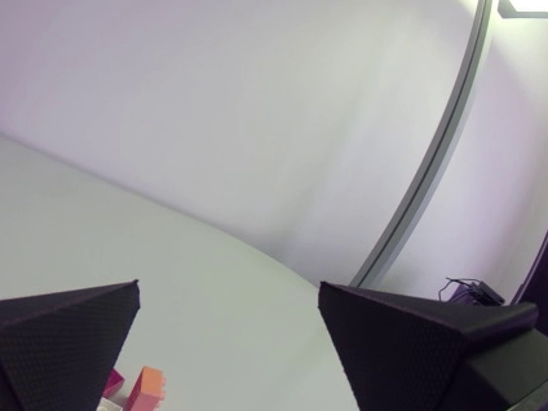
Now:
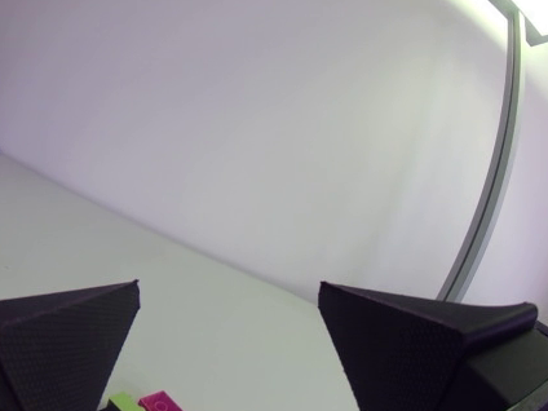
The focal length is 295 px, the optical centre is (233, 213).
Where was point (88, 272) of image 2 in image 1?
[23, 223]
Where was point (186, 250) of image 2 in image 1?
[122, 193]
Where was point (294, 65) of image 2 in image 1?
[238, 8]
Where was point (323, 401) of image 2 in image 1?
[248, 347]
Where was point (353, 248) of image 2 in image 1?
[290, 193]
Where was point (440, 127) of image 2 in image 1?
[389, 81]
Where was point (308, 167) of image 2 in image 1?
[245, 110]
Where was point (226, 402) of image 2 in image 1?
[149, 348]
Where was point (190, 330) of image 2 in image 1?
[118, 276]
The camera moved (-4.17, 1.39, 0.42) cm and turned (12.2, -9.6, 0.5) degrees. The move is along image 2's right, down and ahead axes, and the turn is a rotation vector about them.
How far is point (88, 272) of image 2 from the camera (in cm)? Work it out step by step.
In image 1: (23, 223)
Lens distortion: too large to triangulate
Estimated depth ≈ 44.5 cm
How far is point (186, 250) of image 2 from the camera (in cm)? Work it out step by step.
In image 1: (122, 193)
Lens distortion: too large to triangulate
Estimated depth ≈ 77.4 cm
